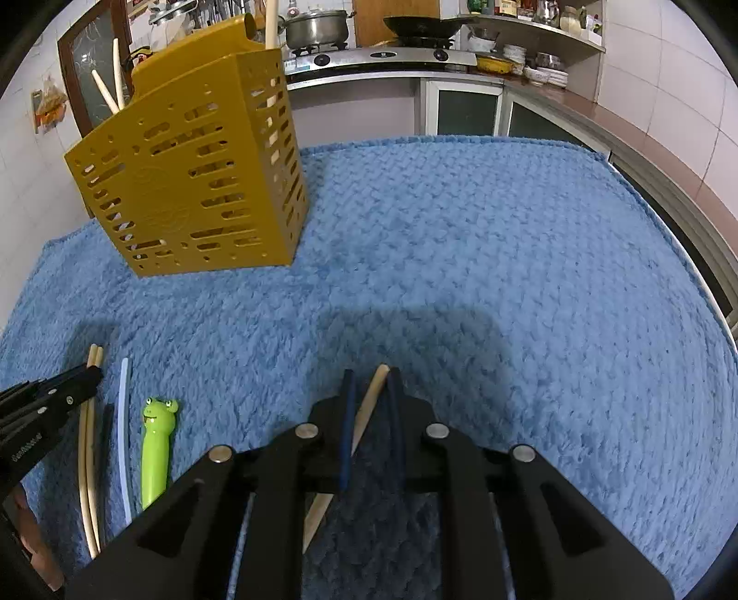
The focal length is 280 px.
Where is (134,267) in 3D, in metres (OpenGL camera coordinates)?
(-0.194, 0.030, -0.173)

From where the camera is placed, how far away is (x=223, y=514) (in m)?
0.042

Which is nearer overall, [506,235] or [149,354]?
[149,354]

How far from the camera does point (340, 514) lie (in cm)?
9.1

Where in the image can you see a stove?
[382,55]

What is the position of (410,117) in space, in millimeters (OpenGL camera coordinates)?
(154, 705, -905)

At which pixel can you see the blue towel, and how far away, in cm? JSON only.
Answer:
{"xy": [507, 254], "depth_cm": 17.1}

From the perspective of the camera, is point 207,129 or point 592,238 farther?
point 592,238

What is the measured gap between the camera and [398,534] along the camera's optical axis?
85 mm

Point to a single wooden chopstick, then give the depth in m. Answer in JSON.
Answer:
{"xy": [369, 401], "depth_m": 0.118}

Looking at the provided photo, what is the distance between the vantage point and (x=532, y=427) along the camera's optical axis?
10.6 cm

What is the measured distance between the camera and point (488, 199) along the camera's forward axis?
21.0 cm

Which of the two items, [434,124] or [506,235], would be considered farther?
[434,124]

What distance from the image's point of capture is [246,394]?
0.124 meters

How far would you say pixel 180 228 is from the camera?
147 millimetres

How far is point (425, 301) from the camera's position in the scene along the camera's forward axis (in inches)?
5.97

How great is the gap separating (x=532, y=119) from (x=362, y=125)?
0.617 meters

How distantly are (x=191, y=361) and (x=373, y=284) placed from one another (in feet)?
0.376

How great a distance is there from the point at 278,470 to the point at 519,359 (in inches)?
4.76

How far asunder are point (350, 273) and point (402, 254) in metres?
0.035
